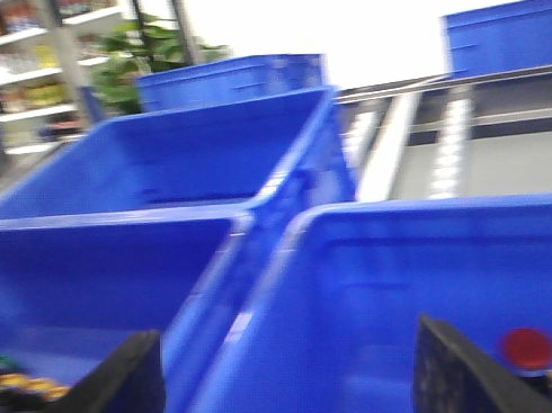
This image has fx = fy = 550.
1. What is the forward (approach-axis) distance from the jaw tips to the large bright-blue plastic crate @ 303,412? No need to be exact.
0.25 m
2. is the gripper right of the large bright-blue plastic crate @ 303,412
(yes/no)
no
